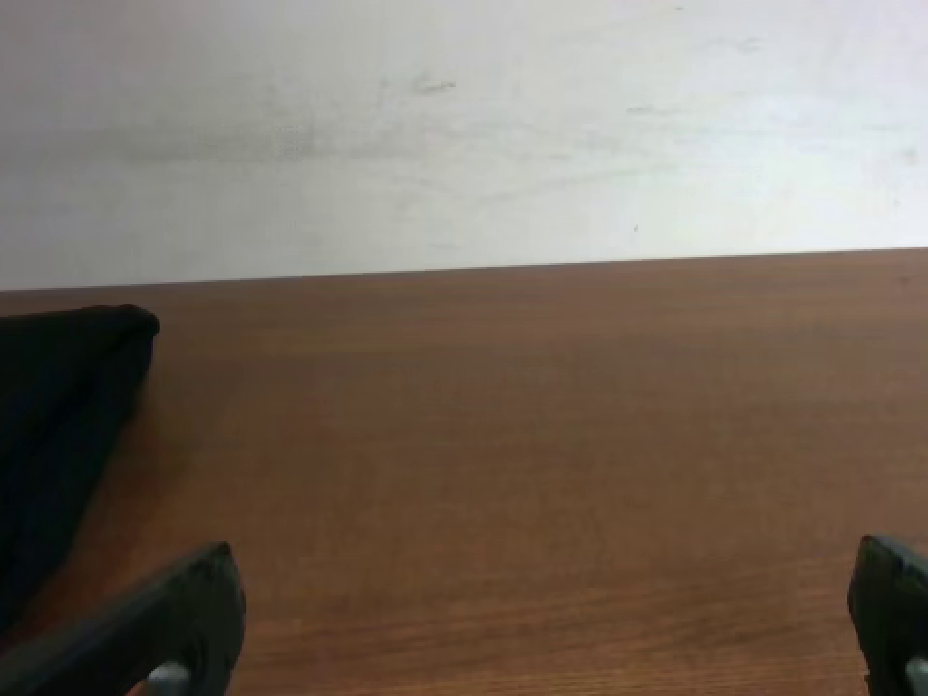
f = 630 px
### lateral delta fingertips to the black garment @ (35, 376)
10.6 inches to the left

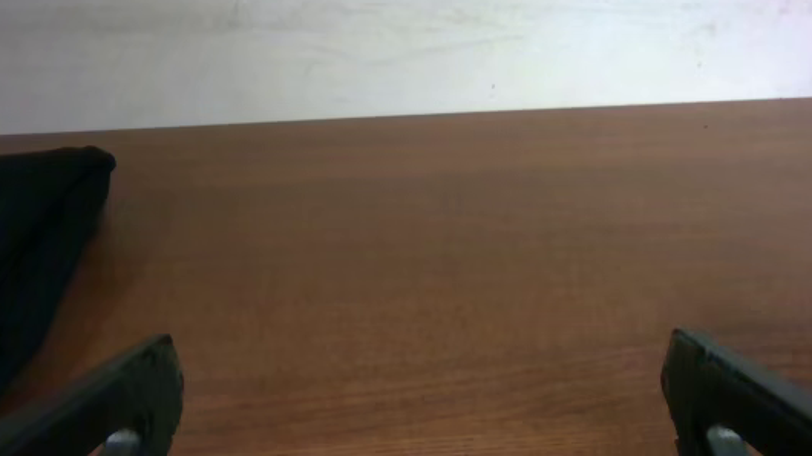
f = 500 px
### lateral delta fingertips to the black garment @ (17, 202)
10.6 inches to the left

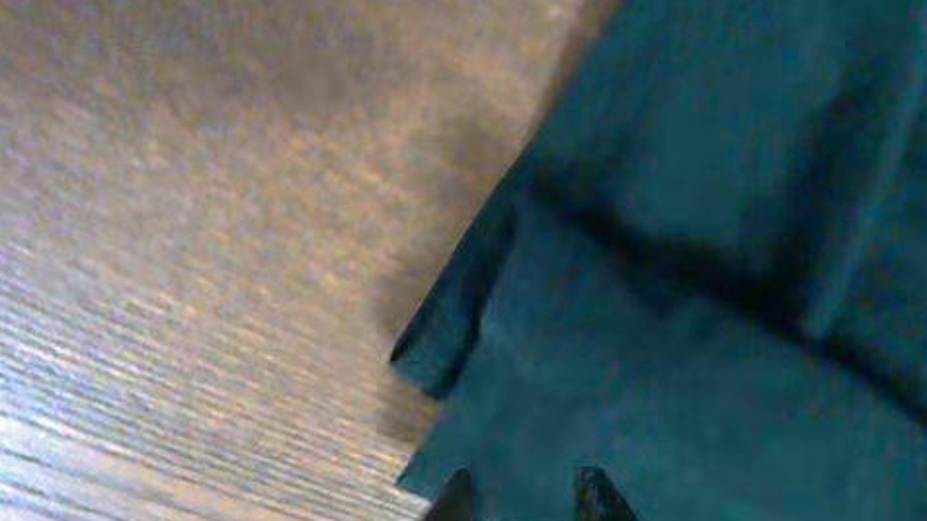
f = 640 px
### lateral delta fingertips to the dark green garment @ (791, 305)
2.7 inches to the right

